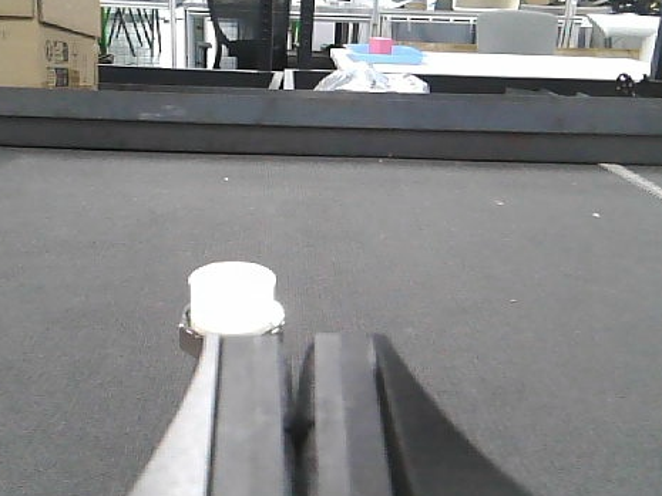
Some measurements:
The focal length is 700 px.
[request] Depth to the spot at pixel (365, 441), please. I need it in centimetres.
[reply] Estimated at 9.0 centimetres.
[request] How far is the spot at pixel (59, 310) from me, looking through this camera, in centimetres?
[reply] 48.6 centimetres, roughly.
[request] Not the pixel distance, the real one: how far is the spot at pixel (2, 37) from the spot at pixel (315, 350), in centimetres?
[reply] Around 89.2 centimetres, point to point.
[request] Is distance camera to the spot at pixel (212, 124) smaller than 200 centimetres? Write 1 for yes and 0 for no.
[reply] 1
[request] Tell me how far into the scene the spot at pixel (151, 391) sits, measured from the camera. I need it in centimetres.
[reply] I'd estimate 40.1 centimetres.
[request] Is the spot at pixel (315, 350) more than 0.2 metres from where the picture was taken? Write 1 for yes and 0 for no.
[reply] 0
